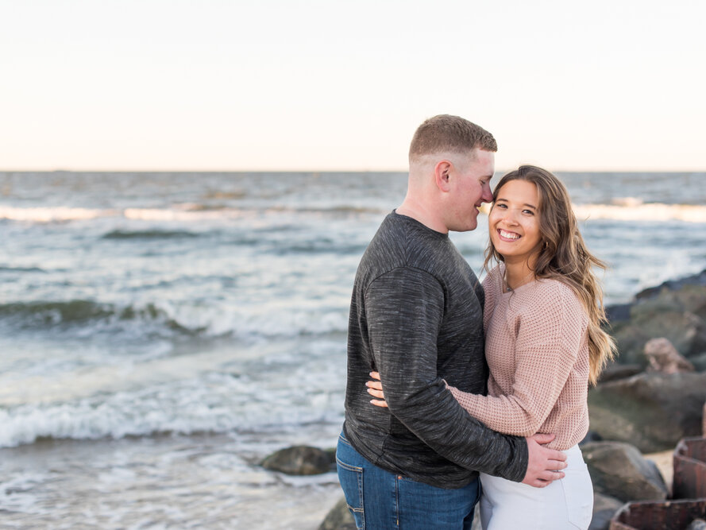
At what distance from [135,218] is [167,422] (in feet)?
82.8

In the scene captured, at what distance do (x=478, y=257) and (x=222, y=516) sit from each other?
14.6 meters

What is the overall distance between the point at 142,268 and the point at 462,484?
14.8 m

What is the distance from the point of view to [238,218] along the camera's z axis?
2962cm

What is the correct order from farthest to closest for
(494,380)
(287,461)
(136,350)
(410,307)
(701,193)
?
(701,193) → (136,350) → (287,461) → (494,380) → (410,307)

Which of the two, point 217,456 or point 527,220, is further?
point 217,456

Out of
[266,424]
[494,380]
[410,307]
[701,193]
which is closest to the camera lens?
[410,307]

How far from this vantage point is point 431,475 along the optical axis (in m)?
2.25

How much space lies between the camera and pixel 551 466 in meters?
2.22

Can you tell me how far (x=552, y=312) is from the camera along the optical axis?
7.22 feet

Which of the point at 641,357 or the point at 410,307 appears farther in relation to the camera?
the point at 641,357

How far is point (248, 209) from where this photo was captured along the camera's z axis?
1335 inches

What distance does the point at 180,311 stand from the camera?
1082 centimetres

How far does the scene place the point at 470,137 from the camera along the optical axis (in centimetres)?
225

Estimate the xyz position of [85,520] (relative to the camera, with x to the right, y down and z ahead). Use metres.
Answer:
(-1.83, 1.75, 4.39)

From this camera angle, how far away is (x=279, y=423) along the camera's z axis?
6398 mm

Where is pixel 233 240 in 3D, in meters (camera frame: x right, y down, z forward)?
(-4.08, -0.84, 21.83)

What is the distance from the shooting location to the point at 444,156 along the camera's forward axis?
223cm

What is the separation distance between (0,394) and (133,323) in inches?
146

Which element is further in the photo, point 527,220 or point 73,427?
point 73,427

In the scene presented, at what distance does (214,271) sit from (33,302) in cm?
482

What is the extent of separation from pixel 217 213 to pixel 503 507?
3137 centimetres

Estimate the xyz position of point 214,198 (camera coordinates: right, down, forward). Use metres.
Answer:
(-9.11, -4.37, 42.03)
